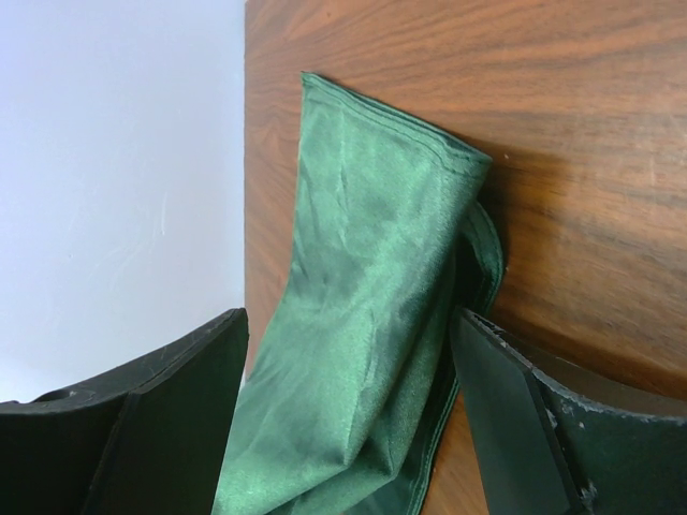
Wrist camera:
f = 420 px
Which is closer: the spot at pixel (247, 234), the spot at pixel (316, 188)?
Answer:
The spot at pixel (316, 188)
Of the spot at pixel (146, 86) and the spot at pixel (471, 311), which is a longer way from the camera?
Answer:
The spot at pixel (146, 86)
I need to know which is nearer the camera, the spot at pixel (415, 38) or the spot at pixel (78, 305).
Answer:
The spot at pixel (415, 38)
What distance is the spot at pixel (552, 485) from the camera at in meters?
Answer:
0.074 m
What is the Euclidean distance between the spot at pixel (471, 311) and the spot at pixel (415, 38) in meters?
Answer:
0.120 m
